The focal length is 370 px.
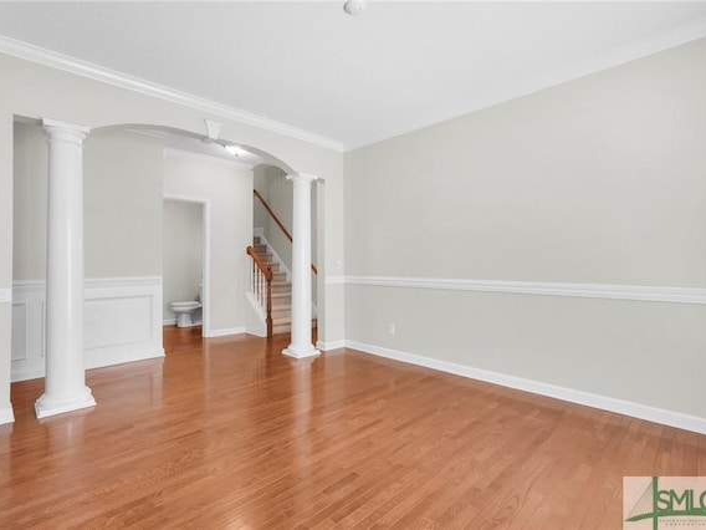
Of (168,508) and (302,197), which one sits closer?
(168,508)

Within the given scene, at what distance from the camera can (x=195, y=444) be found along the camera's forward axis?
244 centimetres

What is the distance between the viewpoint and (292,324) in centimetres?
481

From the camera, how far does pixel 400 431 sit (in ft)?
8.65

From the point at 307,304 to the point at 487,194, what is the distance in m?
2.51

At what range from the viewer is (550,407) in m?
3.05

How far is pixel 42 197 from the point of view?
3.89 meters

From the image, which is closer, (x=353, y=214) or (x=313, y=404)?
(x=313, y=404)

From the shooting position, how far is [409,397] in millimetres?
3291

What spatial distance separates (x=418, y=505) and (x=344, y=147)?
4361 millimetres

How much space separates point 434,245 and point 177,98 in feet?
9.79

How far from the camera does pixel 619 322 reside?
2.92 m

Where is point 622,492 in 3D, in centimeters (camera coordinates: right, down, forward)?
(140, 118, 194)

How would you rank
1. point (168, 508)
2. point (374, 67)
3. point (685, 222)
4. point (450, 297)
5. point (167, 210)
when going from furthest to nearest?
point (167, 210) → point (450, 297) → point (374, 67) → point (685, 222) → point (168, 508)

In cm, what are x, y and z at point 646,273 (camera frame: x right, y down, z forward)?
(221, 6, 280)

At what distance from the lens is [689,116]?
263cm

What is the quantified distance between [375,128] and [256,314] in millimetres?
3411

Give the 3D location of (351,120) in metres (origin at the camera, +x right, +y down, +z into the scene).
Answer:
(-0.02, -1.66, 4.27)

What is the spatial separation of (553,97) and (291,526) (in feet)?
12.1

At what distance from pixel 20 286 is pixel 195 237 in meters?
4.05

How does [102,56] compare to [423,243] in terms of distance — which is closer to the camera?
[102,56]

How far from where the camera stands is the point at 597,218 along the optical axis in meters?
3.02

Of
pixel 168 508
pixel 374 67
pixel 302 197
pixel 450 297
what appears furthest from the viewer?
pixel 302 197
